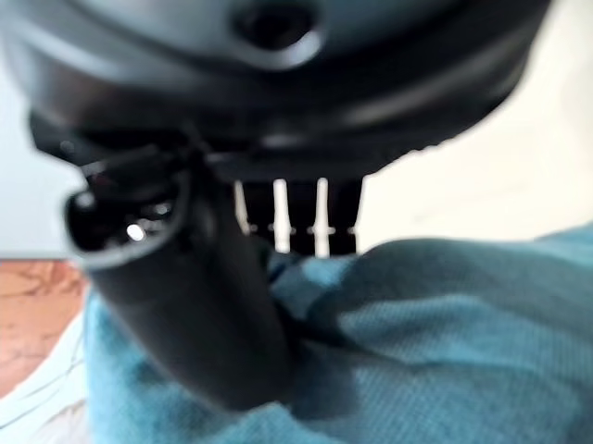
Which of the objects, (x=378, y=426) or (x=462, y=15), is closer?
(x=462, y=15)

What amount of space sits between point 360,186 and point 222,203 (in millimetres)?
56

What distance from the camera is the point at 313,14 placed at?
0.139 feet

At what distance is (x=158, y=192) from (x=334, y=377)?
0.236 feet

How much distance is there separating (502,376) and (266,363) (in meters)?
0.070

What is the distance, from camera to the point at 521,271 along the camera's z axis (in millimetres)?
99

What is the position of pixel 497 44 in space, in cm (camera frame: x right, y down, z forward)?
(3.4, -3.1, 4.6)

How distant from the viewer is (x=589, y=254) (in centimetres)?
11.5

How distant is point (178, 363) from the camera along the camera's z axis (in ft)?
0.217

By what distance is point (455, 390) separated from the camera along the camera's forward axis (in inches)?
3.22

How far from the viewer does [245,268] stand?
0.228 feet

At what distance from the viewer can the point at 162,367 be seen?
0.068 metres

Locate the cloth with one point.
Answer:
[435, 334]

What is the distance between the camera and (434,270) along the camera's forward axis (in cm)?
9.3

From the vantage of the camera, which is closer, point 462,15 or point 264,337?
point 462,15

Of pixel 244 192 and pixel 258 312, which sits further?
pixel 244 192

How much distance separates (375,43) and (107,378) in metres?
0.113

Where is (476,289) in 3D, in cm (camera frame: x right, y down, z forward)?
(5.9, 1.9, 9.2)
